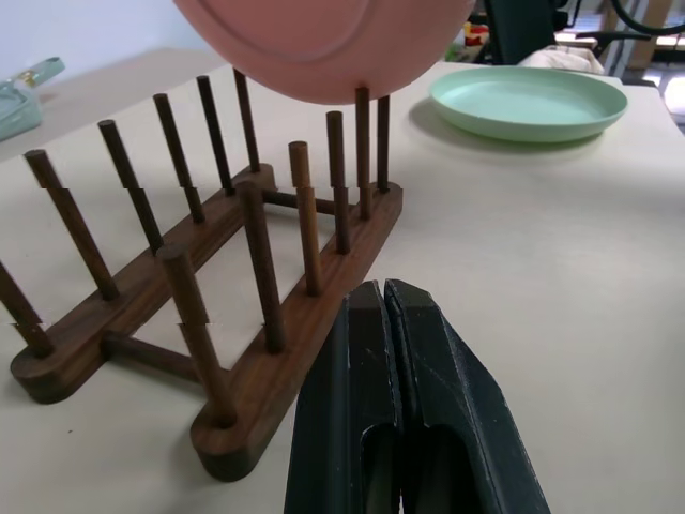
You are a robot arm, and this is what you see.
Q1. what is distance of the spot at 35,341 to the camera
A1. 18.1 centimeters

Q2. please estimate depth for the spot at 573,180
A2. 33.3 centimeters

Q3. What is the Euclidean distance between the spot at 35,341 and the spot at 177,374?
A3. 6.1 centimeters

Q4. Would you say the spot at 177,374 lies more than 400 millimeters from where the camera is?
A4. nope

